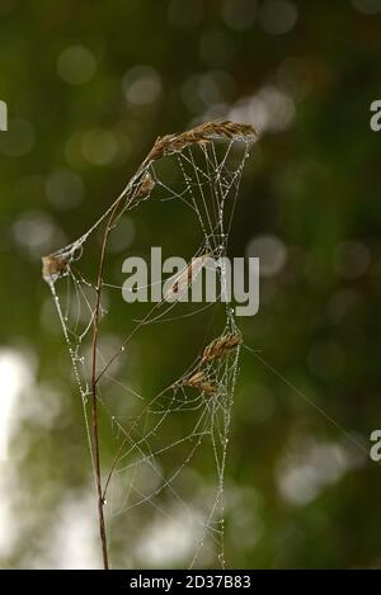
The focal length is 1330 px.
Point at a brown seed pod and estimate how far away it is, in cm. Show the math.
Position in the image: (201, 137)
Opposite edges: (153, 147), (252, 127)
Apparent size = √((252 − 153)² + (147 − 127)²) = 101 px
Actual size ≈ 3.0 cm
Depth = focal length × actual size ÷ apparent size = 1330 × 3.0 ÷ 101 = 39.5 cm
